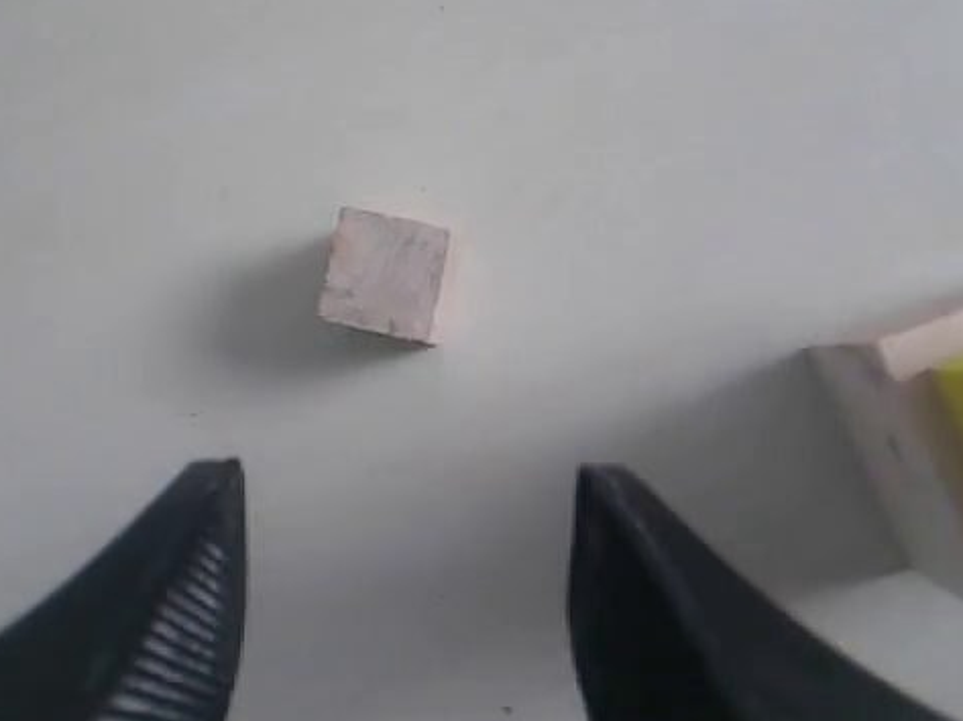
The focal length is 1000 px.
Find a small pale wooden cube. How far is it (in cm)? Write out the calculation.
Location: (381, 290)
Endpoints: (375, 331), (400, 218)
Size in pixels = √((400 - 375)² + (331 - 218)²) = 116 px
True size ≈ 3.8 cm
Distance from the camera = focal length · true size / size in pixels = 1000 · 3.8 / 116 = 32.8 cm
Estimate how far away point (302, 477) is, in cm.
36.5
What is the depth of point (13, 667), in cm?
7.4
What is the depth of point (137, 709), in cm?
7.8
